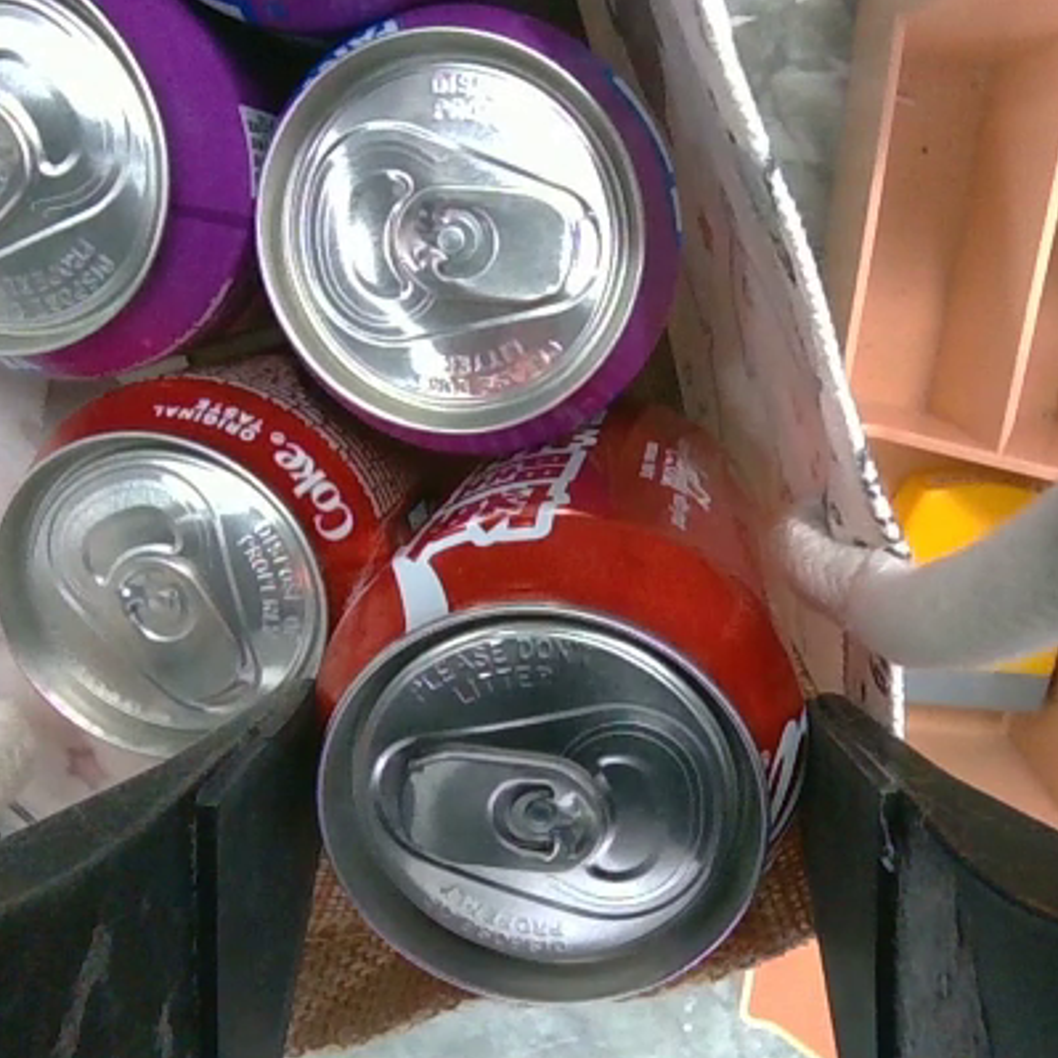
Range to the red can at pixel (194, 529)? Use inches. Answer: 6.3 inches
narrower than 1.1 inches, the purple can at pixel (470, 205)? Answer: no
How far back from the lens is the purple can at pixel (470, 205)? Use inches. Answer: 5.7 inches
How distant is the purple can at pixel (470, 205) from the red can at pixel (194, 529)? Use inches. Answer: 2.5 inches
